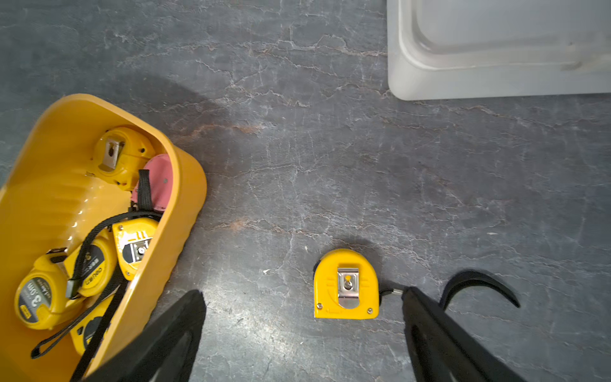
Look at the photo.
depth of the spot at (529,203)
~7.8 inches
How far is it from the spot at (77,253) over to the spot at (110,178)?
~3.2 inches
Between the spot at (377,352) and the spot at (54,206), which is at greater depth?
The spot at (54,206)
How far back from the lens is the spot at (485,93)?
~7.9 inches
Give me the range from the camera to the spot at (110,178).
~9.0 inches
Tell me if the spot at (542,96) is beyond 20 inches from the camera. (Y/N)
N
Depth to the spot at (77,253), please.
~8.9 inches
